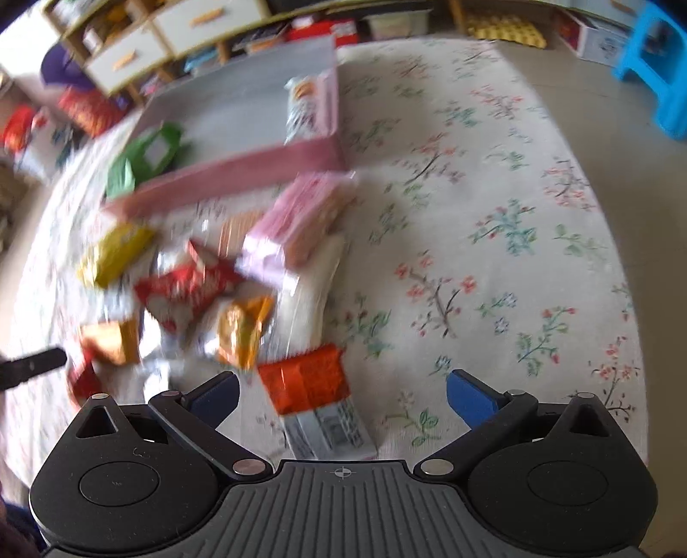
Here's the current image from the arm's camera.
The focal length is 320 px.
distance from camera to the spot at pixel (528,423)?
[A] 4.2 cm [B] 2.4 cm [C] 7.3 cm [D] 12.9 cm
[C] 7.3 cm
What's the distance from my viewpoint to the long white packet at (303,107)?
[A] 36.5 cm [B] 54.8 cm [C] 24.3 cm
[C] 24.3 cm
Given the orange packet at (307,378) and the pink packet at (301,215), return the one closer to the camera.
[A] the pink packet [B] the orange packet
[B] the orange packet
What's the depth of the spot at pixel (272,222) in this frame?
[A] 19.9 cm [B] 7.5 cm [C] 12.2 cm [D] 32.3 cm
[A] 19.9 cm
